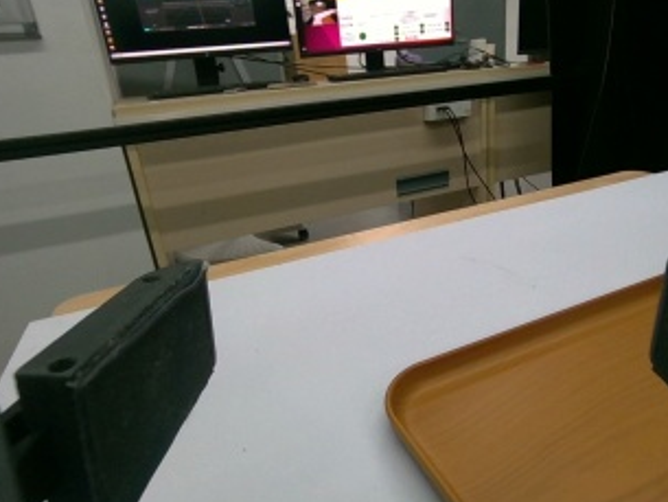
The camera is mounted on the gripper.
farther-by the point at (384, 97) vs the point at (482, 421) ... 37.8 in
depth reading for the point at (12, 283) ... 50.7 in
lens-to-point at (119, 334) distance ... 2.8 in
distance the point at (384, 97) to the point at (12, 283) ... 41.7 in
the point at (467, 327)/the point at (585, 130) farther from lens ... The point at (585, 130)
